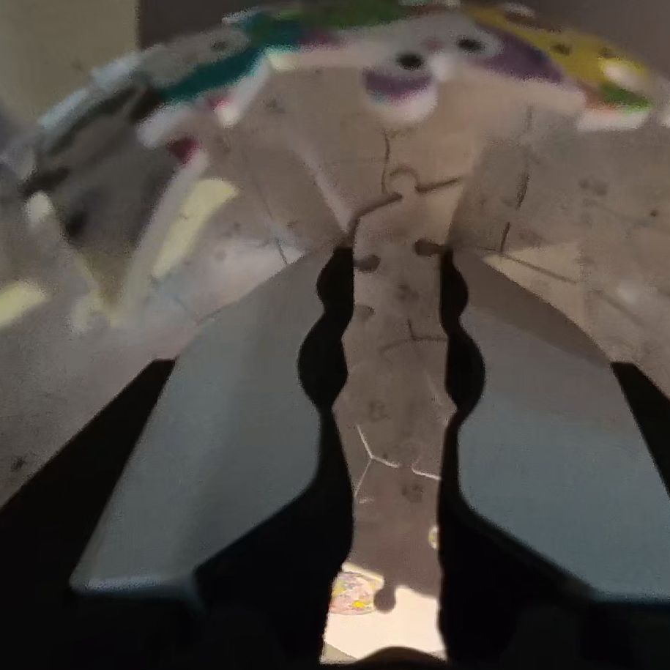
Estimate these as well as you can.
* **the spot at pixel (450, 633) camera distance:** 10.3 cm.
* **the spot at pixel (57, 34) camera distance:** 13.1 cm.
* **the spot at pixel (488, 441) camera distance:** 7.9 cm.
